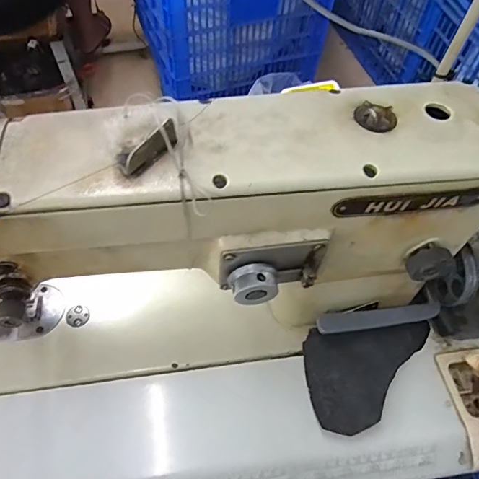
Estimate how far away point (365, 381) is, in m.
0.393
